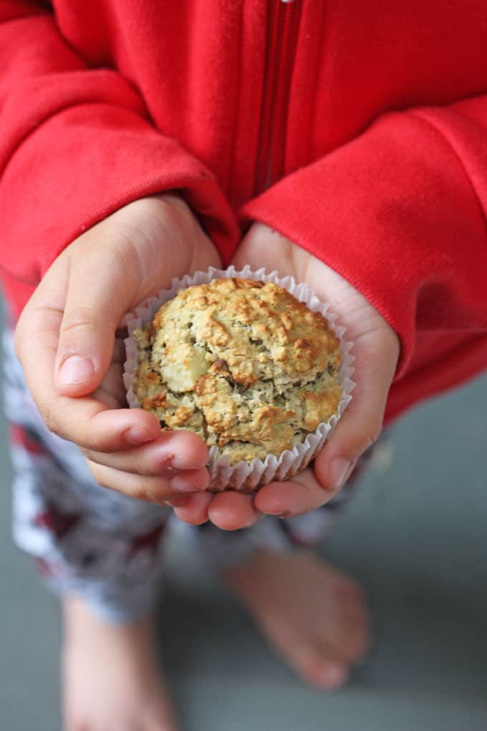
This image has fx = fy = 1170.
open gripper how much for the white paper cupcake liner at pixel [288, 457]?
0.068 m.
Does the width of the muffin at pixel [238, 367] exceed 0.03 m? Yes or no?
Yes.
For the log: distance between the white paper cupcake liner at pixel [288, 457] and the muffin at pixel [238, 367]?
0.030 m.
